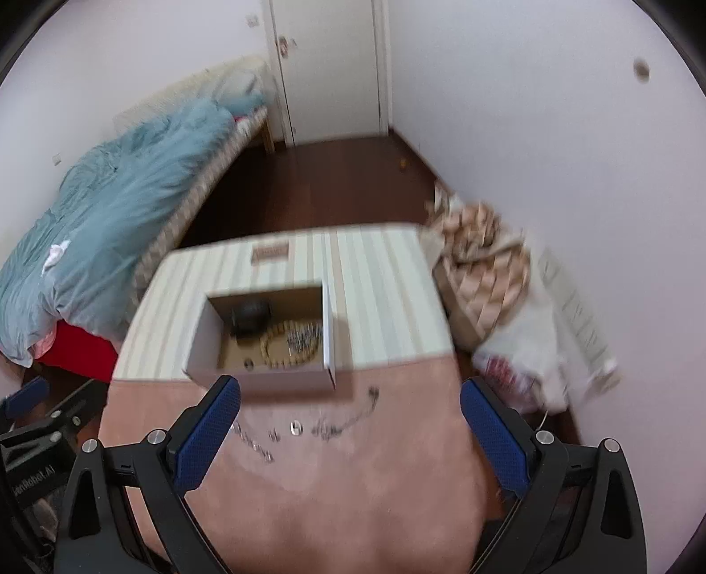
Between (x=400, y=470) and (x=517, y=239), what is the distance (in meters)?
0.694

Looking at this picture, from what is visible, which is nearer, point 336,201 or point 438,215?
point 438,215

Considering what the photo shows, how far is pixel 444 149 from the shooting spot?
1283 mm

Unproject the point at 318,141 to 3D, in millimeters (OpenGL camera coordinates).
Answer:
(-308, 1320, -2228)

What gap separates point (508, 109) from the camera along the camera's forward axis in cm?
66.6

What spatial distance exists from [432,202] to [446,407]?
4.310ft

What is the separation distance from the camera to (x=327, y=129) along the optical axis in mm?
2155

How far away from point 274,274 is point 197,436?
1.371ft

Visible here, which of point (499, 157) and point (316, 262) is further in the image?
point (499, 157)

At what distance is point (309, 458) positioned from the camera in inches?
10.55

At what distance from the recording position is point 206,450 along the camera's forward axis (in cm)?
6.9

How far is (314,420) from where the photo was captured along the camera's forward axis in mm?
300

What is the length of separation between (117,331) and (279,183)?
1482 mm

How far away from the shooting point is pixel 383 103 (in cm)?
200.8

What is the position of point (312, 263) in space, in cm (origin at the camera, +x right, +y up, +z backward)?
(-7.1, 4.1, -48.2)

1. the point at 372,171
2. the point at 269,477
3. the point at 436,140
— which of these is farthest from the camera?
the point at 372,171

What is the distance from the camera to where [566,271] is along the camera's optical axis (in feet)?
1.941
